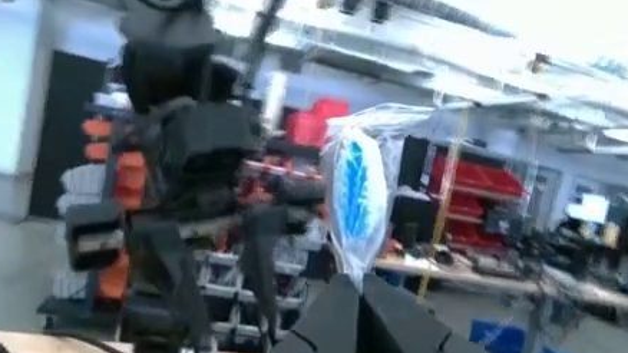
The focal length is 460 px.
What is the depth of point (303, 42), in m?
4.51
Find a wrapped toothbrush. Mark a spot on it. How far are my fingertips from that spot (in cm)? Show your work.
Where the fingertips would meet: at (353, 291), depth ≈ 10.9 cm
Wrapped toothbrush: at (353, 191), depth ≈ 10.7 cm
Ahead = object depth - fingertip depth = 10.7 - 10.9 = -0.2 cm
Right of the fingertips ≈ 0.0 cm
Down from the fingertips ≈ -2.3 cm
Total distance = √(ahead² + right² + down²) = √((-0.2)² + 0.0² + (-2.3)²) = 2.3 cm
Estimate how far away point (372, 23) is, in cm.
439.5
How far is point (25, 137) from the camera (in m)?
4.53
